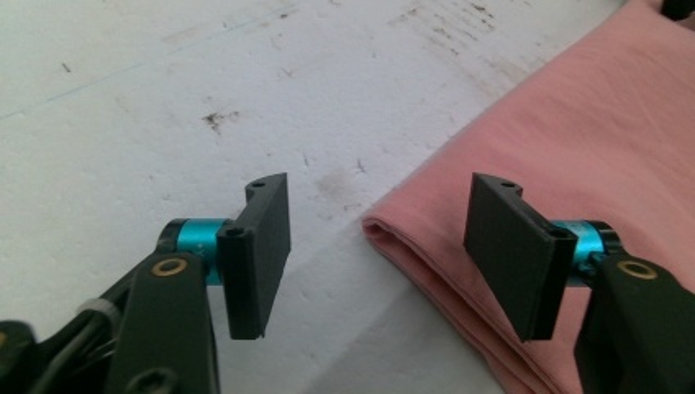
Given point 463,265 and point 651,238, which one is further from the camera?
point 651,238

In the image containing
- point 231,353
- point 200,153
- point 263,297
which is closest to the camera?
point 263,297

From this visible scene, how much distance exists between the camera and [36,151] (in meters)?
0.11

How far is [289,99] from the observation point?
14.9 centimetres

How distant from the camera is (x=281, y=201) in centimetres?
8.9

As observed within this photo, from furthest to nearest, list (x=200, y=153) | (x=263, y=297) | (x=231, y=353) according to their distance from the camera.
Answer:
(x=200, y=153), (x=231, y=353), (x=263, y=297)

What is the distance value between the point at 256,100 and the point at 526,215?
11.1 cm

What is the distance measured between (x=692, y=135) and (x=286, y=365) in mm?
242

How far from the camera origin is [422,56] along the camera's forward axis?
0.19m

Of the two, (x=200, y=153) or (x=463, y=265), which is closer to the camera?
(x=463, y=265)

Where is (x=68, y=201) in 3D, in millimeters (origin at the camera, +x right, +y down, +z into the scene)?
(-84, 1, 106)

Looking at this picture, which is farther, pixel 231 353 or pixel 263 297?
pixel 231 353

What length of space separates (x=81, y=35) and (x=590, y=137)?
0.23m

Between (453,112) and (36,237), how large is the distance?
161 millimetres

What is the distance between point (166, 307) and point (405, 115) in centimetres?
12.9

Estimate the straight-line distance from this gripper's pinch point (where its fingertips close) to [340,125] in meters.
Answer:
0.05

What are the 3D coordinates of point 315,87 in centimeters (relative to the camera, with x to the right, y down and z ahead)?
(-1.3, -4.8, 15.6)

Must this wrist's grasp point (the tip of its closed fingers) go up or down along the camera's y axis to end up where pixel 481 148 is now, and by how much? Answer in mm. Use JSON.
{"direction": "up", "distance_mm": 27}

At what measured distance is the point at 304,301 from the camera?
10.5cm

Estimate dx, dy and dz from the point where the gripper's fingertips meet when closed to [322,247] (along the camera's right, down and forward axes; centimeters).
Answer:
(-1.8, 1.0, 0.4)

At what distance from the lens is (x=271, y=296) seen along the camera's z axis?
77 millimetres

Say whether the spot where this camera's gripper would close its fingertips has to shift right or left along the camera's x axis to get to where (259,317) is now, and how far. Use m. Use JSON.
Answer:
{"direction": "left", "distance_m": 0.028}

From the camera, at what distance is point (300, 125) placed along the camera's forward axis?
0.14 metres

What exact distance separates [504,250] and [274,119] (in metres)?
0.10

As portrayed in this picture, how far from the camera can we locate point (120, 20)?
6.06 inches

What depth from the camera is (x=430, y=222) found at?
0.11m

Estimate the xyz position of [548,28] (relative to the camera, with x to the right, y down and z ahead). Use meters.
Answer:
(0.133, -0.110, 0.231)
